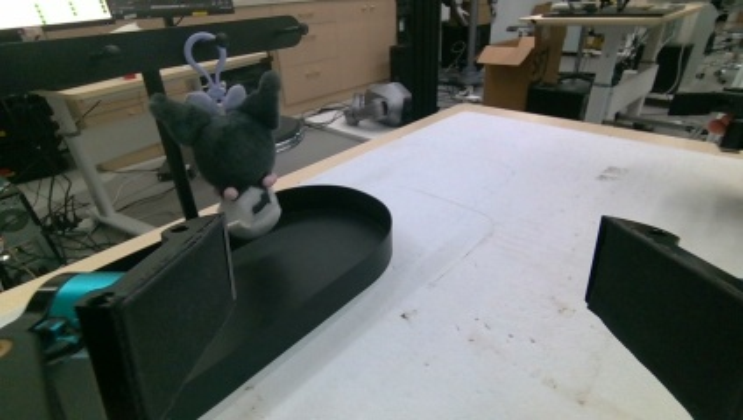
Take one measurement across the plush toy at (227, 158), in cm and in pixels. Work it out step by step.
Physical span ≈ 11.4 cm
Opposite edges: (216, 100), (243, 237)
Apparent span = √((243 - 216)² + (237 - 100)²) = 140 px
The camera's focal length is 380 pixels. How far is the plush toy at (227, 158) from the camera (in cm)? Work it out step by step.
Distance from the camera = focal length · physical span / apparent span = 380 · 11.4 / 140 = 30.9 cm
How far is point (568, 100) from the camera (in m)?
2.053
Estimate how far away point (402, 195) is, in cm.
43.9
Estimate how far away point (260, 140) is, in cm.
30.2
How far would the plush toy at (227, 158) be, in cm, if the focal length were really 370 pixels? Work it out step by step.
Distance from the camera = focal length · physical span / apparent span = 370 · 11.4 / 140 = 30.1 cm
